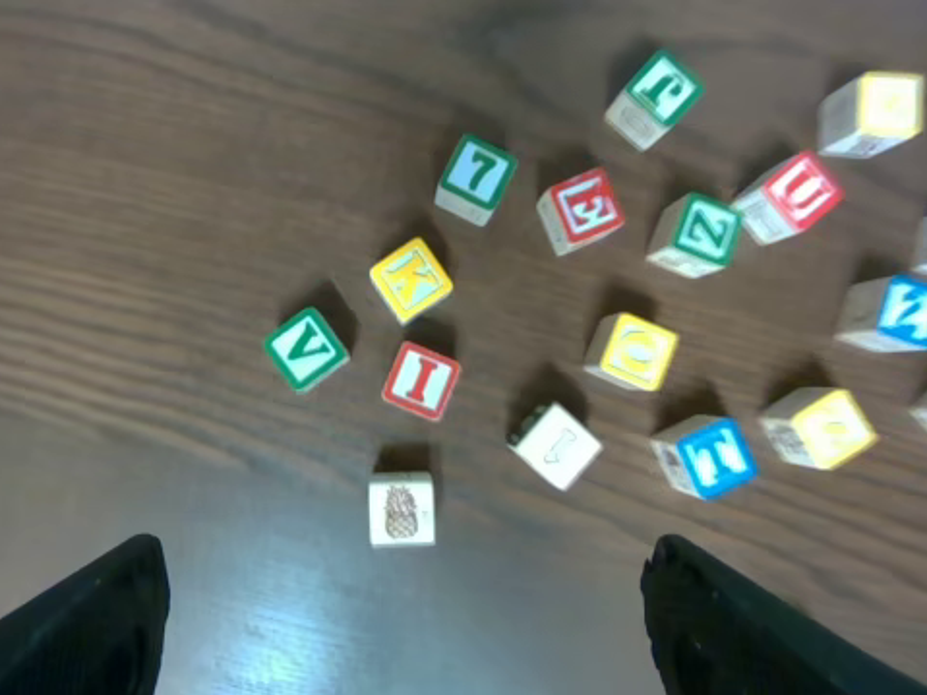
In a left-right flipped copy of this image, is the cube seen at (871, 109) to the right or left of the gripper?
(a) right
(b) left
=> (b)
Suppose the robot picks up the block seen at (554, 442), then the cube seen at (871, 109). Which way does its hand move between the picks, right or left?
(a) left
(b) right
=> (b)
Which of left or right would make the claim 'the block seen at (554, 442) isn't on the gripper's ___' a lie, judging by the camera view?
(a) left
(b) right
=> (b)
